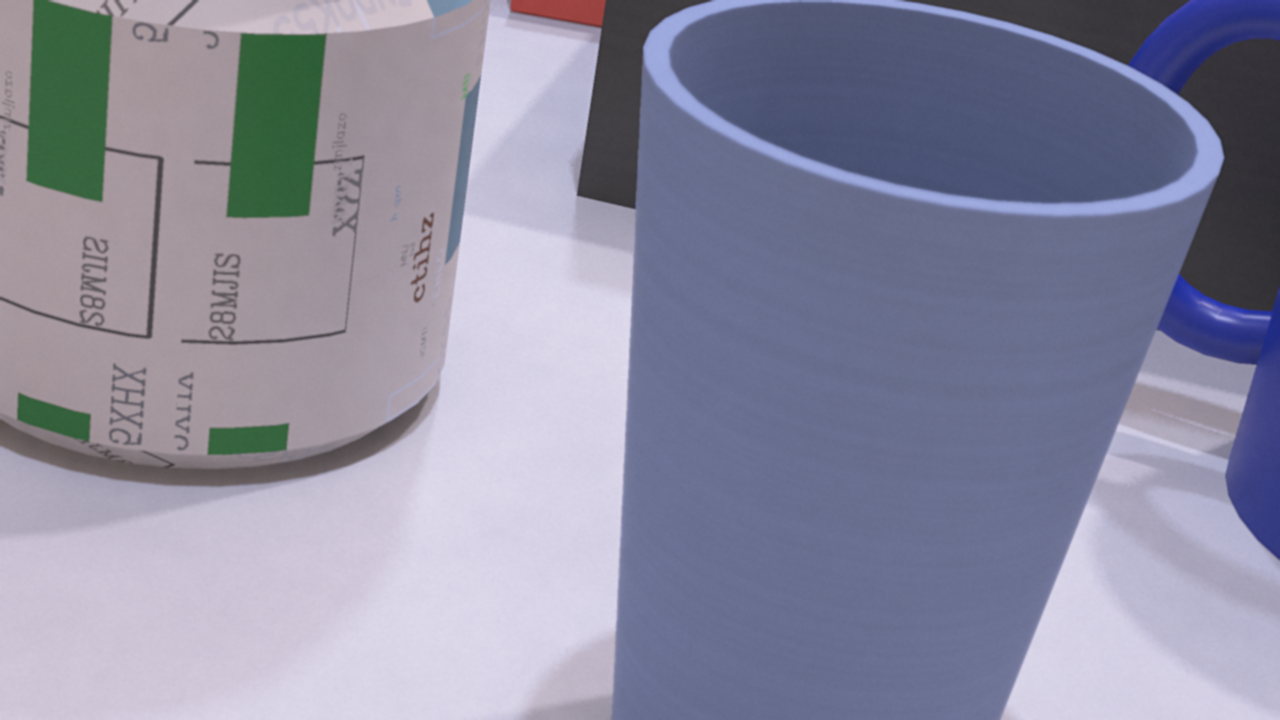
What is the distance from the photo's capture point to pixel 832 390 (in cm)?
27.3

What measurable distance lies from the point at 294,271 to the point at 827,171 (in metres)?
0.127

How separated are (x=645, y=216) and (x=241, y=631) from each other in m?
0.098

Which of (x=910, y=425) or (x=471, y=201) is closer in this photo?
(x=910, y=425)

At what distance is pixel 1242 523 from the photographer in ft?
1.378

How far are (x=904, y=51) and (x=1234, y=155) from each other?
0.170m

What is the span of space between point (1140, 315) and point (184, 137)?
5.74 inches

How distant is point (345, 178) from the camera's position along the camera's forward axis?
364mm

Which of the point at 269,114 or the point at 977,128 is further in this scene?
the point at 269,114

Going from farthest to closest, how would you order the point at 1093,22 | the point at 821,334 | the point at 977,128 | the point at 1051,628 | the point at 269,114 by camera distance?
the point at 1093,22, the point at 1051,628, the point at 269,114, the point at 977,128, the point at 821,334

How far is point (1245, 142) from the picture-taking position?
46.9 cm

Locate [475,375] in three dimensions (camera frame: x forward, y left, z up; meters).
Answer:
(0.427, 0.029, -0.003)

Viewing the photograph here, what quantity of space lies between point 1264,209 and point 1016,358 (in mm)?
220

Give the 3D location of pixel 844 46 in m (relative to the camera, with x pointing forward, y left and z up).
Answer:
(0.319, -0.027, 0.041)

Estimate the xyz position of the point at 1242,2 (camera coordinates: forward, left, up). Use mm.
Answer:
(407, -101, 60)

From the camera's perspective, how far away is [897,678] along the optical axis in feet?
0.966

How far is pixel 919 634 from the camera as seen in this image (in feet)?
0.955

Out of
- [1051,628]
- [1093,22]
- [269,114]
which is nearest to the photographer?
[269,114]

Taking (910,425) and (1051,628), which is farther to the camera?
(1051,628)

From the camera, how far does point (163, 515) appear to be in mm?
370

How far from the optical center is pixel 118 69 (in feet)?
1.139

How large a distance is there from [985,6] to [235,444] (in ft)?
0.587

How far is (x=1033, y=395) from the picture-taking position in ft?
0.901
